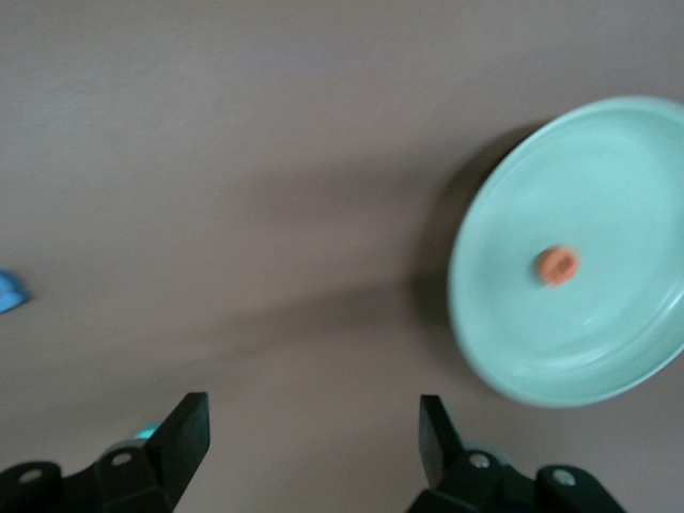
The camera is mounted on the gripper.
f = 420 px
Operator: If this photo were rotated a quarter turn clockwise, which part would the green plate at pixel (625,364) end up in, top or bottom?
Robot: bottom
Operator: Which direction, right or left, would the orange letter travel in this view if relocated farther from the gripper on the same side?
Robot: right
Operator: Which half of the picture (right or left) would you mask so that the orange letter stays visible?
Robot: left
Operator: In a 1x2 grid whose cells are indexed by increasing x, which cell contains the green plate at pixel (625,364), column 1 or column 0?
Robot: column 1
